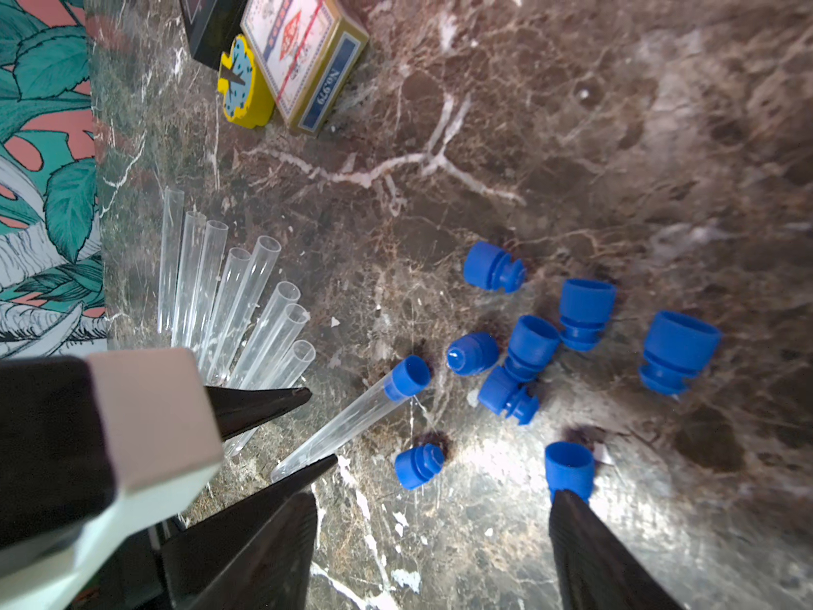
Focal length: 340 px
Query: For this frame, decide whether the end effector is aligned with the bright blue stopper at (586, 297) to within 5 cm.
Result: Nope.
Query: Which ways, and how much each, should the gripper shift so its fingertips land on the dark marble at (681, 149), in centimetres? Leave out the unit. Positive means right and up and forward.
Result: +7.3, +8.3, +4.7
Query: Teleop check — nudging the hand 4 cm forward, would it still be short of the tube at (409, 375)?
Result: Yep.
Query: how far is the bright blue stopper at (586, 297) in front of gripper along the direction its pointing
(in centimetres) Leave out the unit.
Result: 3.4
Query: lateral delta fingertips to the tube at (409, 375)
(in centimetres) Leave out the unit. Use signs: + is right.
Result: -0.9
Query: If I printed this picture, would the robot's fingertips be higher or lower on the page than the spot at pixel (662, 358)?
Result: Lower.
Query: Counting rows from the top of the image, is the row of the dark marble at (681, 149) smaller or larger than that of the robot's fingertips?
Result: Smaller.
